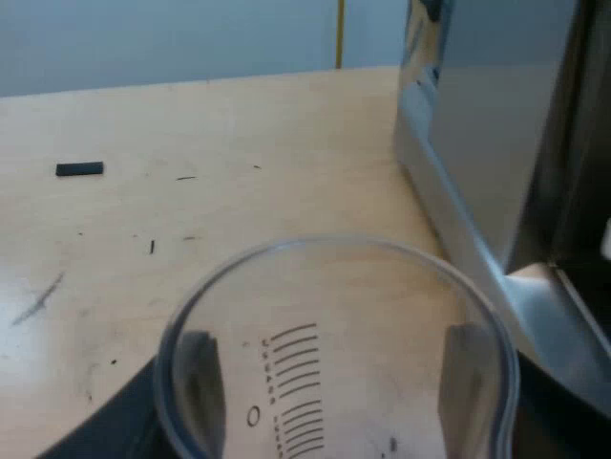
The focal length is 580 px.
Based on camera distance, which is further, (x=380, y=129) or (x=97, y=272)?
(x=380, y=129)

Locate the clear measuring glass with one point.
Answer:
[335, 324]

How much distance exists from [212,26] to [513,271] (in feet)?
2.530

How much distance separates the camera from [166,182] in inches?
15.52

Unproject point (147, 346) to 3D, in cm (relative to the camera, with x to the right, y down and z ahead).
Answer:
(-8.4, 5.2, 29.4)

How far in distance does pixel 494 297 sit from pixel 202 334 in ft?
0.624

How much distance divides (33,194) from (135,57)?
1.962ft

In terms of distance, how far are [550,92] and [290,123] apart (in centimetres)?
26.1

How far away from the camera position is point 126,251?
34.4cm

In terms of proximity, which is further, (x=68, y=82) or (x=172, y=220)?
(x=68, y=82)

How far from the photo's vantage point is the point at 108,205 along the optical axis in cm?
37.6

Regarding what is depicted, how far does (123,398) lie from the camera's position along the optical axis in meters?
0.089

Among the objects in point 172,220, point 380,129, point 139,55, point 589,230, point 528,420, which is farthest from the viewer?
point 139,55

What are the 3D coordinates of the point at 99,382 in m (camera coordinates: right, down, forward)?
(-0.102, 0.066, 0.278)

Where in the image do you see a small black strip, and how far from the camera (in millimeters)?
[80, 169], 404 millimeters

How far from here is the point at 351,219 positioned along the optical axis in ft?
1.195

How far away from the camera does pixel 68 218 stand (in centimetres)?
36.7

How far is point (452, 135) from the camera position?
0.300 metres

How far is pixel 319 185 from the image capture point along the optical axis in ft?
1.281
